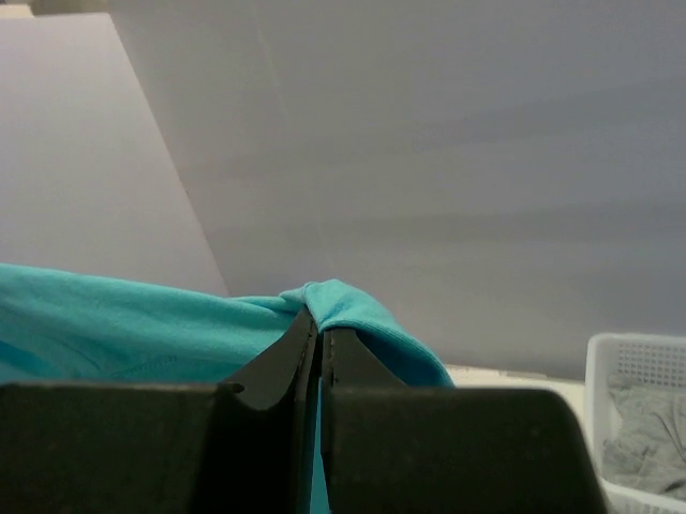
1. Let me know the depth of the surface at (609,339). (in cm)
79.8
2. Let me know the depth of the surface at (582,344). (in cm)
84.6
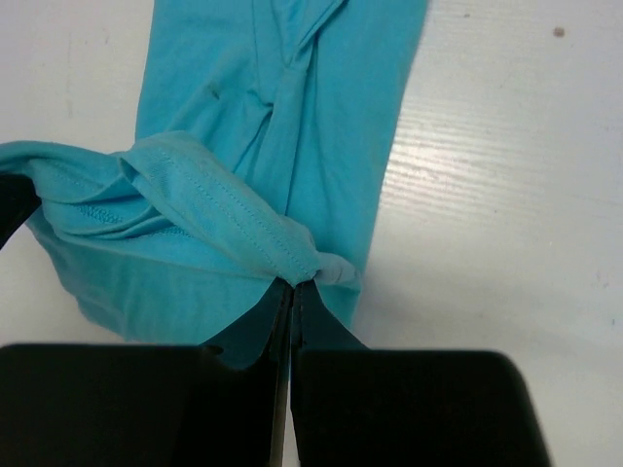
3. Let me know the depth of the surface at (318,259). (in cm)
13.6
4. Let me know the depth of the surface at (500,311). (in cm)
24.4
